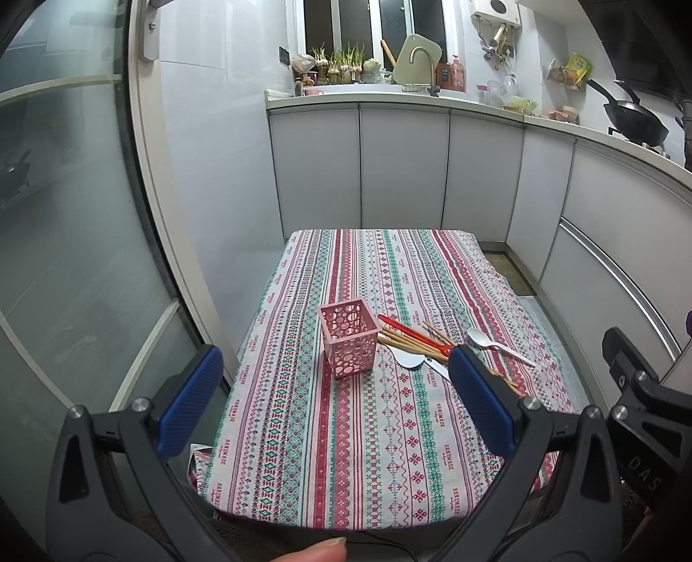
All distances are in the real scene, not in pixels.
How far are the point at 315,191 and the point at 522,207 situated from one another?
1.031 metres

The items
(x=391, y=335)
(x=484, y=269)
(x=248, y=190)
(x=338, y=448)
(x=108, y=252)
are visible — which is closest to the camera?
(x=108, y=252)

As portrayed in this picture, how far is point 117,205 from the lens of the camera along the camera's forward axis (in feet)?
0.884

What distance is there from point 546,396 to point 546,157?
998 mm

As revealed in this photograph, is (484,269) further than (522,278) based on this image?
No

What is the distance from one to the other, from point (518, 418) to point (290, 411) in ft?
1.232

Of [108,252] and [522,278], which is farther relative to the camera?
[522,278]

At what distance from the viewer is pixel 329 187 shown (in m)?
1.161

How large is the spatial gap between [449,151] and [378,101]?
0.374m

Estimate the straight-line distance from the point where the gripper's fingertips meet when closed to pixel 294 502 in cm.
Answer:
29.2

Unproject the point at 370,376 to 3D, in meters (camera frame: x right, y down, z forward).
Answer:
(0.060, 0.172, 0.427)

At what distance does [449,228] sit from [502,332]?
836 millimetres

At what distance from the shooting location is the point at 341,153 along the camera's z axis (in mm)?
1072

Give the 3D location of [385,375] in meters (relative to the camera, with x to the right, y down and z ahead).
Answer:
(0.086, 0.172, 0.428)

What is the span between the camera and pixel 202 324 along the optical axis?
1.529 ft

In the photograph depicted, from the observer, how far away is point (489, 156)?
978mm

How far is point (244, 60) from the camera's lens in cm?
69.2

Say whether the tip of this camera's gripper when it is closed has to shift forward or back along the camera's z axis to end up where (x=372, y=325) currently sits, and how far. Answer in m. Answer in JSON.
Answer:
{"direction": "forward", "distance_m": 0.253}

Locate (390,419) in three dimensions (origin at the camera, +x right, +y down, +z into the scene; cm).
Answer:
(8.6, 22.2, 36.1)

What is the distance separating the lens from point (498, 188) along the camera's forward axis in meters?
1.052

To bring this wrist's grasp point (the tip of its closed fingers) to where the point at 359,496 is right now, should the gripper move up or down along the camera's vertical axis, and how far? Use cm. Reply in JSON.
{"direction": "down", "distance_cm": 25.3}

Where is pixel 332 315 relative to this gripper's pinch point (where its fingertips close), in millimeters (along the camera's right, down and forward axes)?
(-3, 29, 286)

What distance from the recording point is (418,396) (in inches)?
15.28

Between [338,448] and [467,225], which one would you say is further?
[467,225]

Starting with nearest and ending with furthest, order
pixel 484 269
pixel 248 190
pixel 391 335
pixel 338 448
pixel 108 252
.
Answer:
pixel 108 252
pixel 338 448
pixel 391 335
pixel 484 269
pixel 248 190

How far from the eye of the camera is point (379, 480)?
0.278 meters

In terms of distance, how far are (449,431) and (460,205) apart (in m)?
1.072
